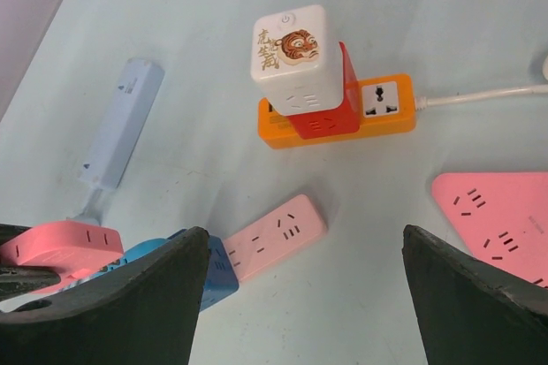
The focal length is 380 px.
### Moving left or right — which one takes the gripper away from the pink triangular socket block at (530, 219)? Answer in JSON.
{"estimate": "left"}

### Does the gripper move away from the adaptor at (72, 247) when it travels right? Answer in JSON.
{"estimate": true}

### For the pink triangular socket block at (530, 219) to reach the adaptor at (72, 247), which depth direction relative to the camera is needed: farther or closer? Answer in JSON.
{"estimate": "closer"}

